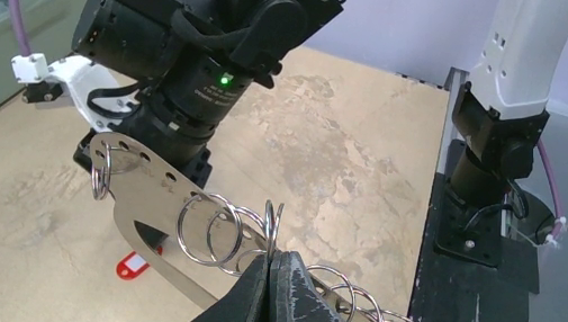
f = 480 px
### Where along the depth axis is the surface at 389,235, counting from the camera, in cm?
51.8

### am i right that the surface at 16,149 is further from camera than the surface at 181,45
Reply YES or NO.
YES

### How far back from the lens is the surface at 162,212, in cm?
16.2

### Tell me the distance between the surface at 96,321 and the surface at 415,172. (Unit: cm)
39.5

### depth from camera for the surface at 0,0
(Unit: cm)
54.9

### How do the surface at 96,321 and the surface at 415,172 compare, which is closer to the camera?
surface at 96,321

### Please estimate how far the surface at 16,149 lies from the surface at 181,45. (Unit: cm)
33.3

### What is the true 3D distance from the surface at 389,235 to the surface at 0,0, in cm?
50.0

